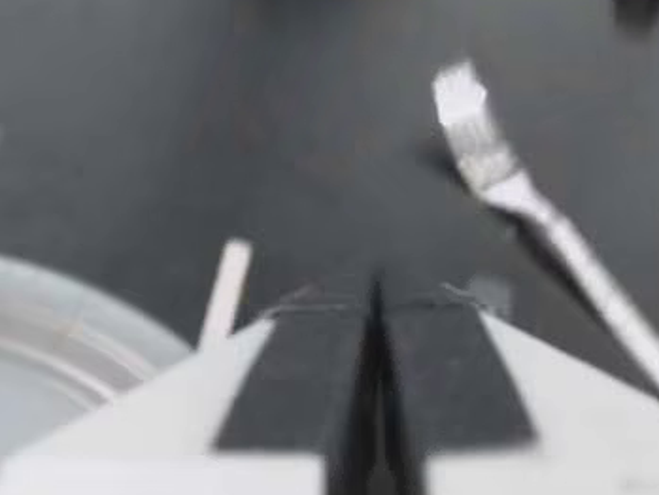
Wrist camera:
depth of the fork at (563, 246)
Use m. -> roughly 0.434 m
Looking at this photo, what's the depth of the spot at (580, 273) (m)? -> roughly 0.429 m
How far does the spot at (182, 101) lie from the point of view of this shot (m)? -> roughly 0.425 m
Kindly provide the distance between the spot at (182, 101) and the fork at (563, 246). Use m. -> roughly 0.146 m
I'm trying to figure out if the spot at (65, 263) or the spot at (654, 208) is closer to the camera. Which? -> the spot at (65, 263)
